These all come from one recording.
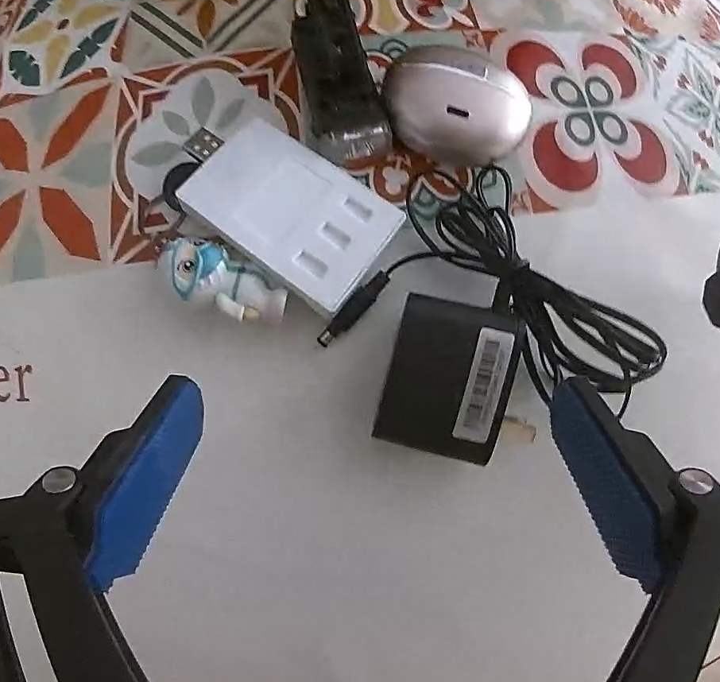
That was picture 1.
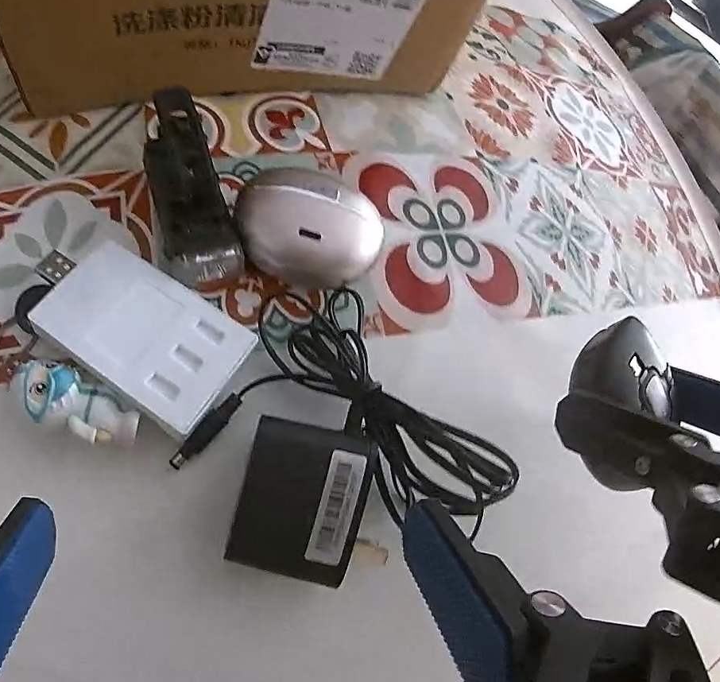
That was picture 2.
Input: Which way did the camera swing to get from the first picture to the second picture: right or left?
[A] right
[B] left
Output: [A] right
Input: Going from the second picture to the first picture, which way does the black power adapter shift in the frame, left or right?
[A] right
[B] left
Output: [A] right
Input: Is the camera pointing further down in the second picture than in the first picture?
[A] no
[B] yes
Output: [A] no
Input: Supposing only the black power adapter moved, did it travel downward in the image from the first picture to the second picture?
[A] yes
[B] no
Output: [A] yes
